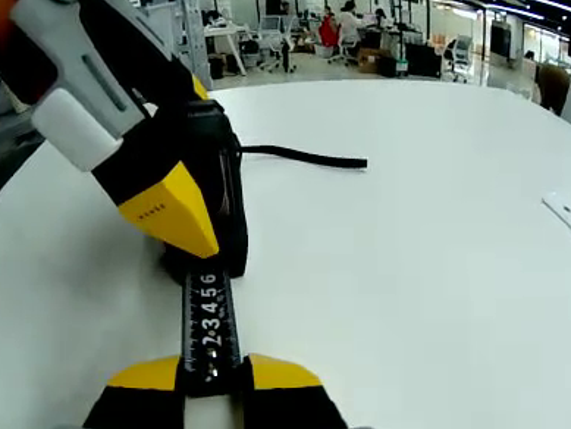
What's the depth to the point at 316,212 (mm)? 224 millimetres
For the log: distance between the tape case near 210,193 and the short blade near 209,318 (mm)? 61 millimetres
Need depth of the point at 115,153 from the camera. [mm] 100 millimetres
